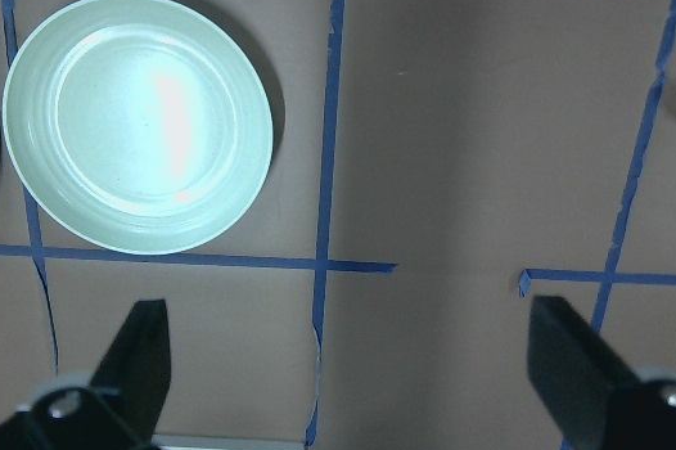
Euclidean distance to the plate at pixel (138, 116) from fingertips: 33.0 centimeters
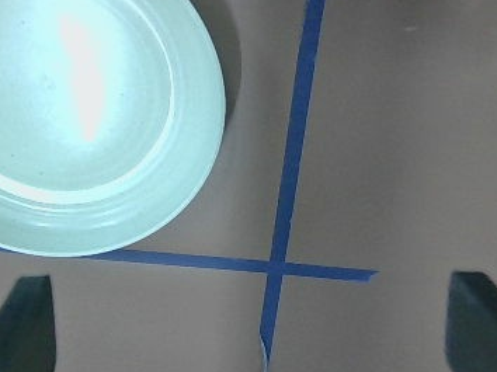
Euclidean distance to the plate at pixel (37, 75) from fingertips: 23.1 centimeters
